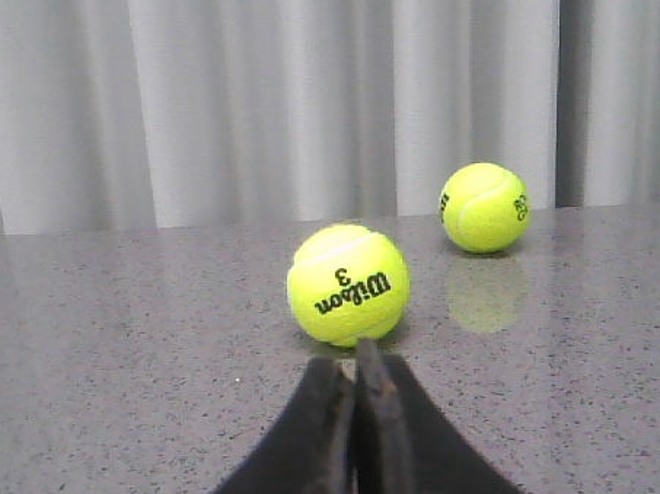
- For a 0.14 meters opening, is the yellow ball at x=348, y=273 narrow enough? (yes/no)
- yes
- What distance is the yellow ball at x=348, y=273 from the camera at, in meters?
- about 0.372 meters
